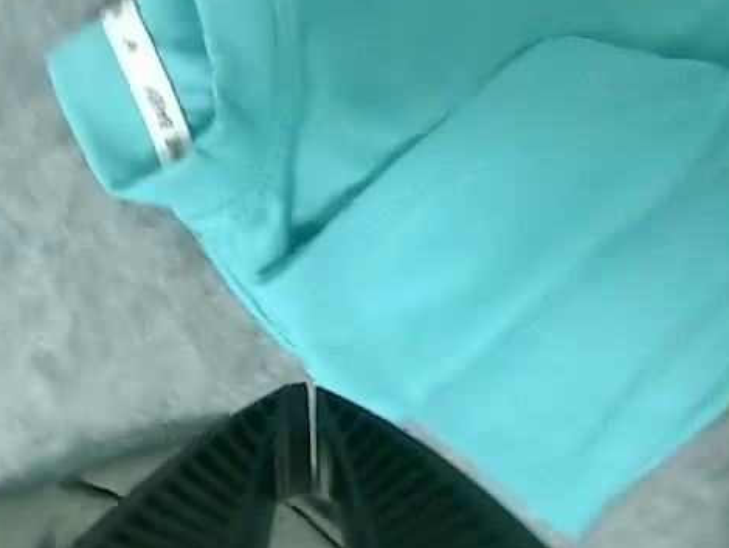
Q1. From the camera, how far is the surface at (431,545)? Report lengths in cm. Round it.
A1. 9

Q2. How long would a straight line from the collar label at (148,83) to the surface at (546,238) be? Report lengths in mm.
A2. 121

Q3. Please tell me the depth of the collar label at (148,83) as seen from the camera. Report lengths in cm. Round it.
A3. 20

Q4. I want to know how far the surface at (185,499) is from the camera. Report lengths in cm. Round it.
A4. 10

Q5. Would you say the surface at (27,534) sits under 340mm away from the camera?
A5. yes

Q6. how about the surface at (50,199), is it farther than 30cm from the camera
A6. no

